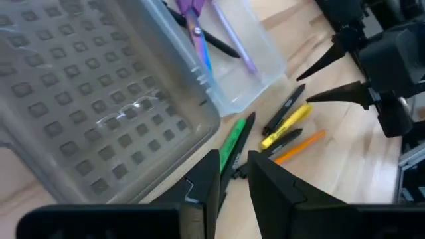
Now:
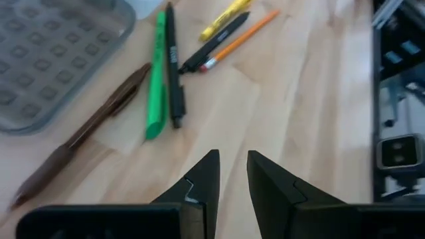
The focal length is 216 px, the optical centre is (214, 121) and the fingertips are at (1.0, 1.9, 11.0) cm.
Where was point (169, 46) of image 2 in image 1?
[235, 153]
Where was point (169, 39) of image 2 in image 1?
[238, 146]
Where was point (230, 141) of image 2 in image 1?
out of view
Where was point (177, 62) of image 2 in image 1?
[235, 168]
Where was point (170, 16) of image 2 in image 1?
[250, 123]
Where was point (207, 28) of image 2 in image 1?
[267, 139]
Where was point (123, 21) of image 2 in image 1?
[209, 119]
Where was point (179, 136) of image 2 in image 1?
out of view
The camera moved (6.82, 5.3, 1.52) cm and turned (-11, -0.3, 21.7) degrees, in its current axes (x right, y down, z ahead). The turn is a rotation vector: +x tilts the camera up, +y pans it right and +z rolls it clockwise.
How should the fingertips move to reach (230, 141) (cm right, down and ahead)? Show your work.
In image 1: out of view, so can't triangulate
Depth ≈ 21.6 cm
Right of the camera = (x − centre x) × depth / focal length = (230 − 214) × 21.6 / 216 = 1.6 cm
Down from the camera = (y − centre y) × depth / focal length = (141 − 121) × 21.6 / 216 = 2.0 cm
Offset = (right, down, depth) − fingertips = (1.6, 2.0, 21.6) − (1.0, 1.9, 11.0) = (0.6, 0.1, 10.6) cm
Between the fingers? no
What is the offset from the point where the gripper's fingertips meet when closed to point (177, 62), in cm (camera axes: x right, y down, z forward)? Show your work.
In image 1: (235, 168)
Lens distortion: small
With the camera's turn undone = (235, 168) rotated by (11, 0.3, -21.7) degrees = (244, 116)
Shift in x = 244 − 177 = 67 px
Pixels from centre = 244 − 214 = 30 px
Depth = (focal length × move right − pixels from centre × move ahead) / shift = (216 × 6.82 − 30 × 1.52) / 67 = (1473.12 − 45.6) / 67 = 1427.52 / 67 = 21.3 cm
Right of the camera = (x − centre x) × depth / focal length = (177 − 214) × 21.3 / 216 = -3.6 cm
Down from the camera = (y − centre y) × depth / focal length = (62 − 121) × 21.3 / 216 = -5.8 cm
Offset = (right, down, depth) − fingertips = (-3.6, -5.8, 21.3) − (1.0, 1.9, 11.0) = (-4.6, -7.7, 10.3) cm
Between the fingers? no
